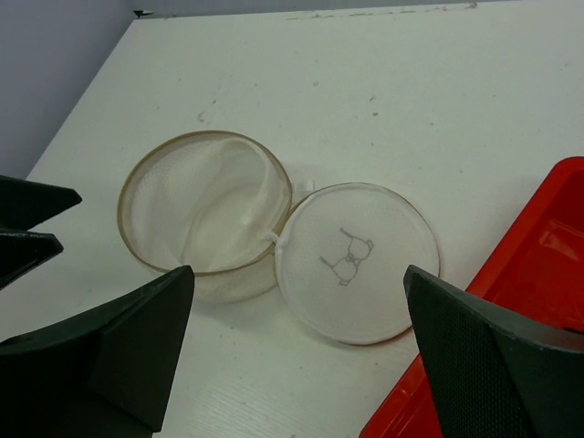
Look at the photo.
Seen from the camera, point 455,99 lies at a depth of 43.0 cm.
In camera coordinates, point 350,201 has a depth of 37.0 cm.
Comparing point 244,27 and point 404,238, the smaller distance from the camera belongs to point 404,238.
